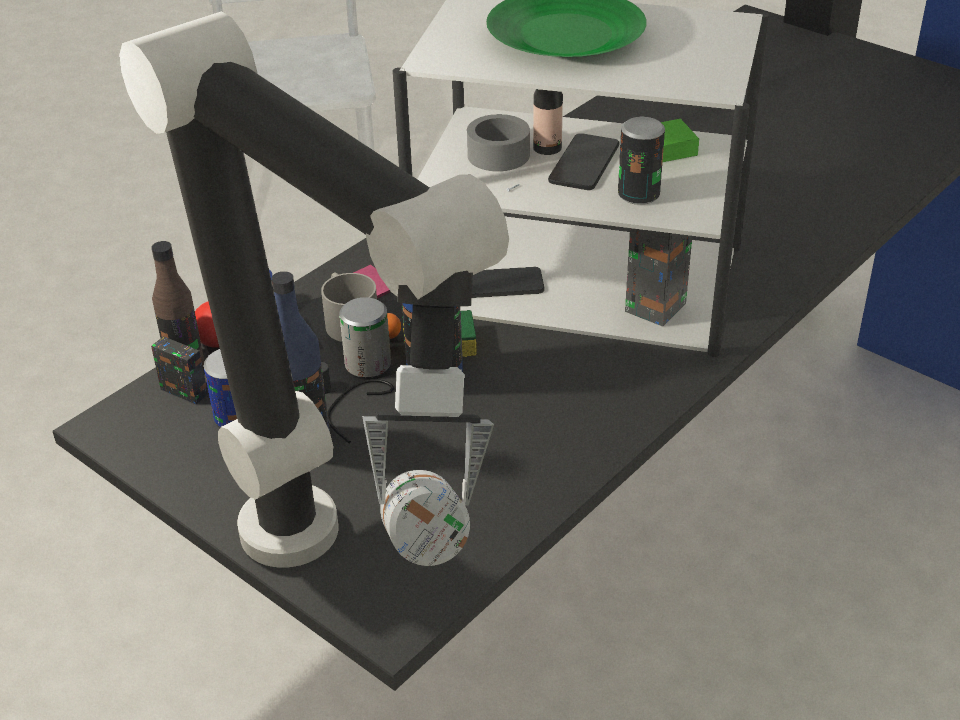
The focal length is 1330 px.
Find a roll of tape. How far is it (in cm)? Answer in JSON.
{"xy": [498, 142], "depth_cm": 213.1}
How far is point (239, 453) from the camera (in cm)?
169.5
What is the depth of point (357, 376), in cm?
210.2
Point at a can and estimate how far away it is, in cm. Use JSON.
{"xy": [365, 337], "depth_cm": 204.9}
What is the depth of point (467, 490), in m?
1.438
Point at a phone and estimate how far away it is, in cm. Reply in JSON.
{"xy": [584, 161], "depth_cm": 215.6}
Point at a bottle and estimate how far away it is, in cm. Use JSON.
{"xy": [547, 121], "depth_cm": 215.2}
